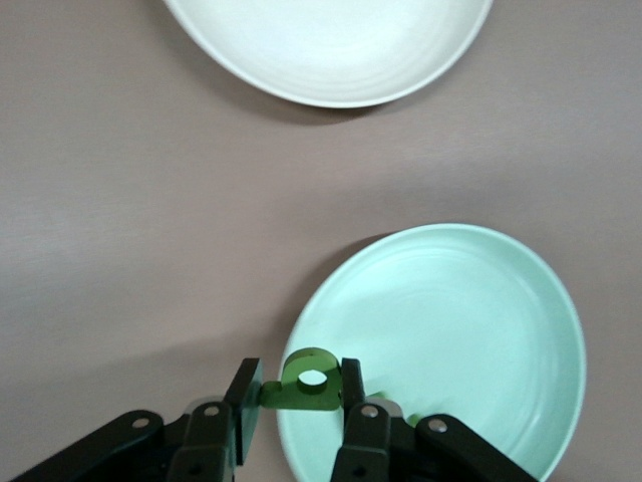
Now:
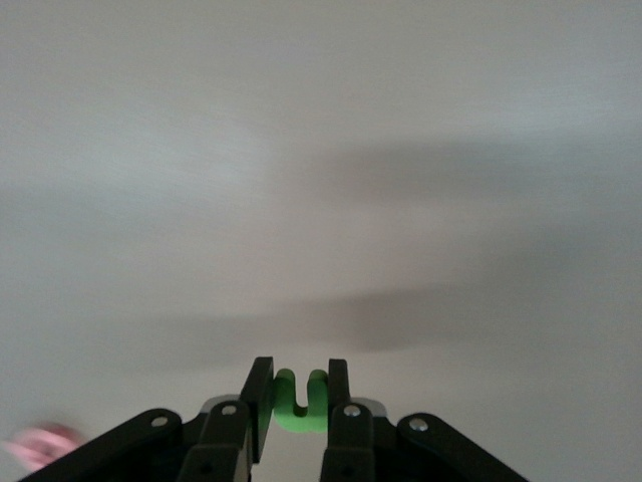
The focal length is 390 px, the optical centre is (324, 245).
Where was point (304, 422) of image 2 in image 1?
moved
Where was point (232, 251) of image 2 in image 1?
out of view
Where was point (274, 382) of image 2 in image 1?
on the gripper
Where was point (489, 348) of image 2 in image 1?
[18, 426]
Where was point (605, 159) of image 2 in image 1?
[91, 220]
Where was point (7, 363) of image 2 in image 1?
out of view
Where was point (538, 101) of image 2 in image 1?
[5, 173]
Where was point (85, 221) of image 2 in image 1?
out of view
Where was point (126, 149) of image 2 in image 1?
out of view
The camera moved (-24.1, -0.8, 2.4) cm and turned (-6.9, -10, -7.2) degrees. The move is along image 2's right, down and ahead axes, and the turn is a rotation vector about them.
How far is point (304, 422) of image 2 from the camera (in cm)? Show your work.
Match in image 1: it moved, so can't triangulate
Depth by eye ≈ 15.1 cm
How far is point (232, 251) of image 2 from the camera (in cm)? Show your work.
Match in image 1: out of view, so can't triangulate
Depth by eye ≈ 22.3 cm
